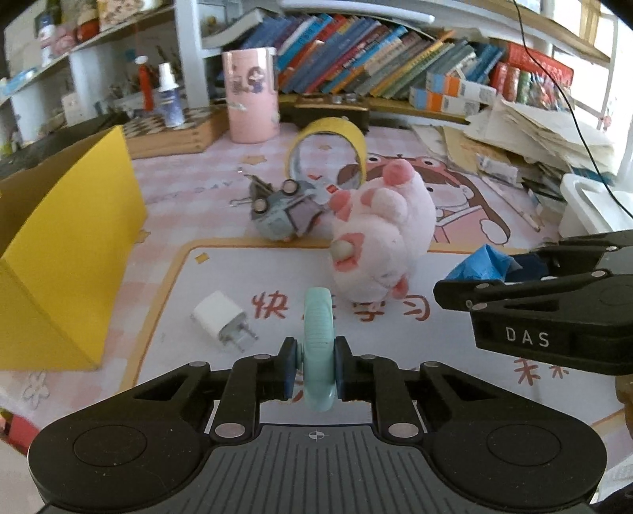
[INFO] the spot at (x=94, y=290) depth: 18.3 centimetres
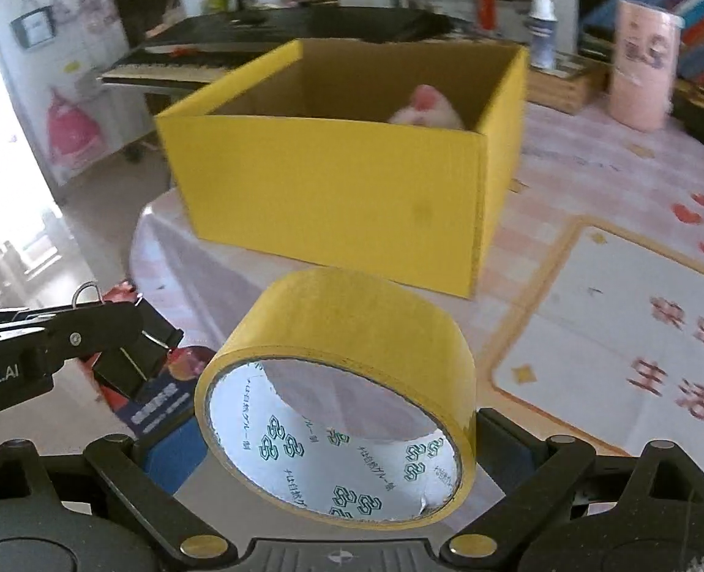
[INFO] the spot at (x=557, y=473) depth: 7.3 centimetres
